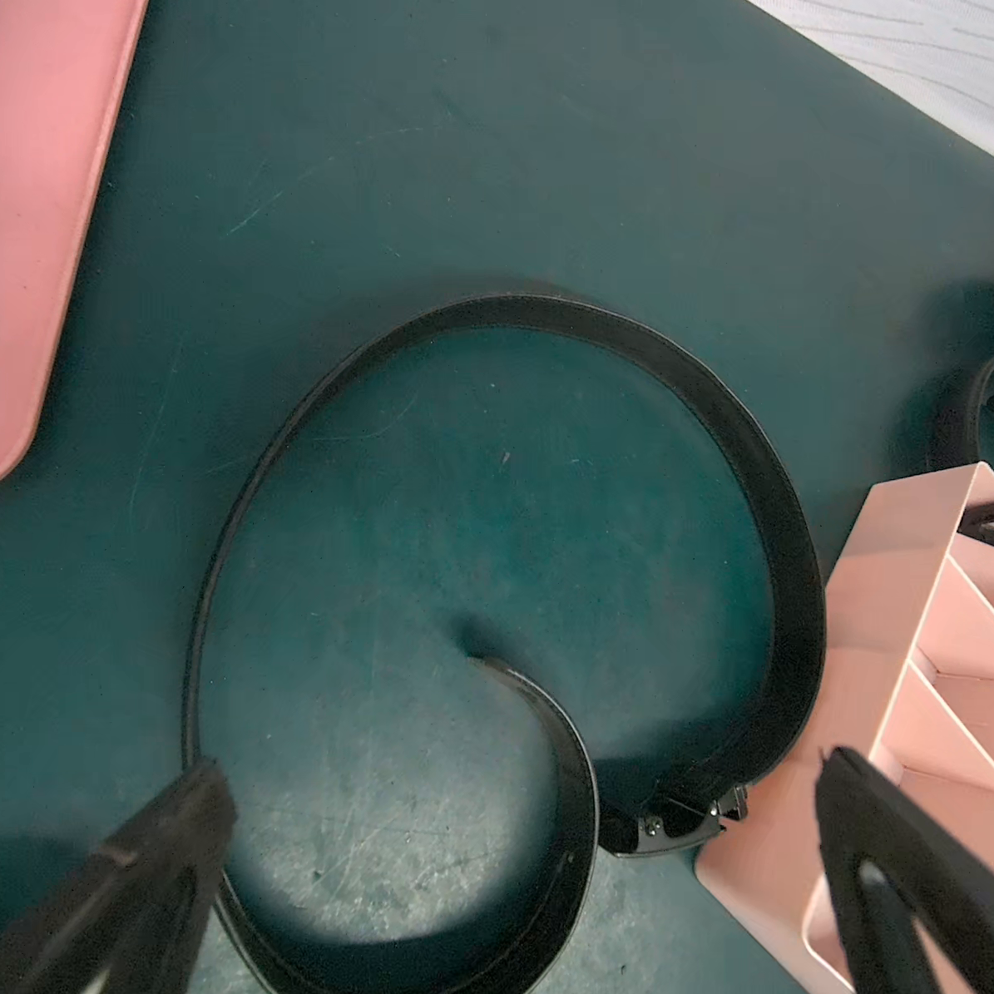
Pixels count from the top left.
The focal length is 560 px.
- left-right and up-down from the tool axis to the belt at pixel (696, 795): 93 millimetres right, 160 millimetres down
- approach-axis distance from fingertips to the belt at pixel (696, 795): 117 millimetres
